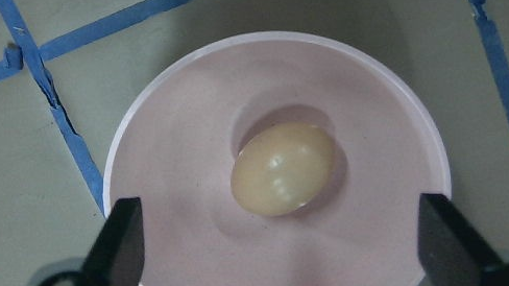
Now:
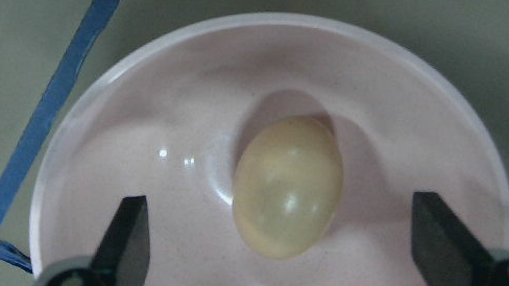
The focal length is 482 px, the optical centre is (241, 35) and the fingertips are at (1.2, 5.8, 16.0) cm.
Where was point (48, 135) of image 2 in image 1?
[139, 23]
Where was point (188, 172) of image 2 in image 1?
[215, 113]
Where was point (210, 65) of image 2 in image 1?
[291, 60]
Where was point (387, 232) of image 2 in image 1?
[316, 240]
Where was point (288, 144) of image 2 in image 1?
[303, 142]
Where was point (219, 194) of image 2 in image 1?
[223, 142]
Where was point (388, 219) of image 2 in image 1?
[322, 231]
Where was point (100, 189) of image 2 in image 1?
[166, 95]
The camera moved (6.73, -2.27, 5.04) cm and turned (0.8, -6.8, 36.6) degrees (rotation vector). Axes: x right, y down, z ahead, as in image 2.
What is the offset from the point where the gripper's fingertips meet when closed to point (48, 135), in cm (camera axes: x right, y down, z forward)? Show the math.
Same point in image 1: (139, 23)
Lens distortion: small
Corrected for the turn = (139, 23) rotated by (-0.8, 6.8, -36.6) degrees = (209, 74)
Parallax in x = 209 − 48 = 161 px
Pixels from centre = 209 − 241 = -32 px
Depth = (focal length × move right − pixels from centre × move ahead) ÷ parallax = (482 × 6.73 − (-32) × 5.04) ÷ 161 = (3243.86 − (-161.28)) ÷ 161 = 3405.14 ÷ 161 = 21.1 cm
Right of the camera = (x − centre x) × depth ÷ focal length = (48 − 241) × 21.1 ÷ 482 = -8.4 cm
Down from the camera = (y − centre y) × depth ÷ focal length = (135 − 35) × 21.1 ÷ 482 = 4.4 cm
Offset = (right, down, depth) − fingertips = (-8.4, 4.4, 21.1) − (1.2, 5.8, 16.0) = (-9.6, -1.4, 5.1) cm
If I closed now, would that point be between the fingertips? no
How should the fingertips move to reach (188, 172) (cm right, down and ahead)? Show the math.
Same point in image 1: (215, 113)
Lens distortion: small
Corrected for the turn = (215, 113) rotated by (-0.8, 6.8, -36.6) degrees = (323, 102)
Parallax in x = 323 − 188 = 135 px
Pixels from centre = 323 − 241 = 82 px
Depth = (focal length × move right − pixels from centre × move ahead) ÷ parallax = (482 × 6.73 − 82 × 5.04) ÷ 135 = (3243.86 − 413.28) ÷ 135 = 2830.58 ÷ 135 = 21.0 cm
Right of the camera = (x − centre x) × depth ÷ focal length = (188 − 241) × 21.0 ÷ 482 = -2.3 cm
Down from the camera = (y − centre y) × depth ÷ focal length = (172 − 35) × 21.0 ÷ 482 = 6.0 cm
Offset = (right, down, depth) − fingertips = (-2.3, 6.0, 21.0) − (1.2, 5.8, 16.0) = (-3.5, 0.2, 5.0) cm
If I closed now, would that point be between the fingertips? no
